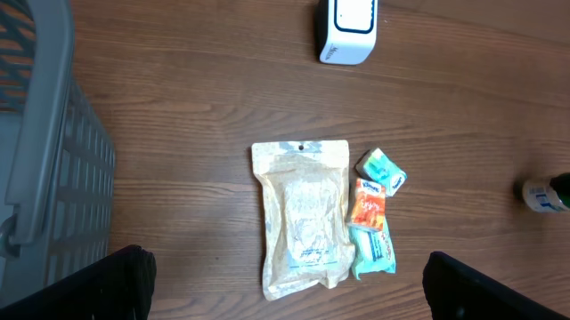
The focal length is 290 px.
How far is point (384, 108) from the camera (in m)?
0.540
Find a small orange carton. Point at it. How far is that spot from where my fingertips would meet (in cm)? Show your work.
Where the fingertips would meet: at (283, 263), depth ≈ 9.5 cm
Small orange carton: at (369, 208), depth ≈ 44.0 cm
Ahead = object depth - fingertip depth = 44.0 - 9.5 = 34.5 cm
Right of the fingertips ≈ 12.7 cm
Down from the fingertips ≈ 3.9 cm
Straight-line distance = √(ahead² + right² + down²) = √(34.5² + 12.7² + 3.9²) = 37.0 cm
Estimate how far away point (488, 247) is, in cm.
54.8
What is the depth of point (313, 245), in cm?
42.4
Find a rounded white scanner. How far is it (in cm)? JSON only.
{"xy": [345, 16], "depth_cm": 46.6}
